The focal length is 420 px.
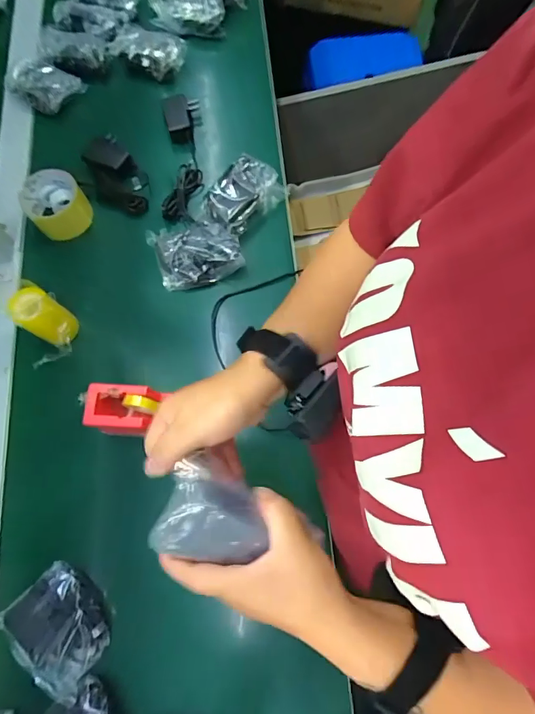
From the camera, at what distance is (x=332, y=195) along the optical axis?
1.070m

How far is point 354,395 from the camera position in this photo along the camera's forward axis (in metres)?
0.253

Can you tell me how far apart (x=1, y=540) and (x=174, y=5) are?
0.893 meters

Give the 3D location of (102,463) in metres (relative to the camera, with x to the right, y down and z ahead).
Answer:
(-0.234, 0.151, 0.599)

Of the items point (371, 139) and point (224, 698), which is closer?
point (224, 698)

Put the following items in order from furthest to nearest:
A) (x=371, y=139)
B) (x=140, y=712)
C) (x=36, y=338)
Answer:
(x=371, y=139), (x=36, y=338), (x=140, y=712)

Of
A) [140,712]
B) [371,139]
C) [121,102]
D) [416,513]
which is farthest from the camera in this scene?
[371,139]

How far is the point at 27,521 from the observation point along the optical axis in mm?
549

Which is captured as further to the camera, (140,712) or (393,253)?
(140,712)

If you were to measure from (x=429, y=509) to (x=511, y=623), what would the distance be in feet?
0.178

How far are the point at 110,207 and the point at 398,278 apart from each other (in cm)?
55.9

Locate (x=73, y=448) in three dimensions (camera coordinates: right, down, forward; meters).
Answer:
(-0.270, 0.127, 0.589)

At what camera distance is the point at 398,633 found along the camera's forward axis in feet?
0.907

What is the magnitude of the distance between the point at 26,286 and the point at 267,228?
0.343m

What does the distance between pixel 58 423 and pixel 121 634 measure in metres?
0.279

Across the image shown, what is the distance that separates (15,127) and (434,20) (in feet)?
3.572

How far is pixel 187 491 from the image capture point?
28.8cm

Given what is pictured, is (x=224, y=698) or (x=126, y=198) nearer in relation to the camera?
(x=224, y=698)

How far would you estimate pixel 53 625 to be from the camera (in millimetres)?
462

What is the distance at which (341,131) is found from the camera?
0.913 m

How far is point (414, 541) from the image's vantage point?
0.209 meters

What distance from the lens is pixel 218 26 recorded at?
29.89 inches

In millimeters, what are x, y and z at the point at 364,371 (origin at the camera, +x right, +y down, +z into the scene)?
(56, 8, 244)
